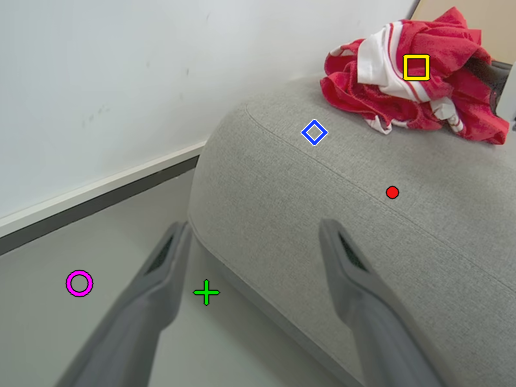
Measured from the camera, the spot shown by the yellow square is 37.8 centimeters away.
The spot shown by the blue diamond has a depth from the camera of 38.5 centimeters.
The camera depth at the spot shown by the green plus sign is 56.2 centimeters.
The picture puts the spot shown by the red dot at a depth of 34.3 centimeters.
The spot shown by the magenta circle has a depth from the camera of 50.9 centimeters.
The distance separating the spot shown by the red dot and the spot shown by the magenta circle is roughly 49.6 centimeters.
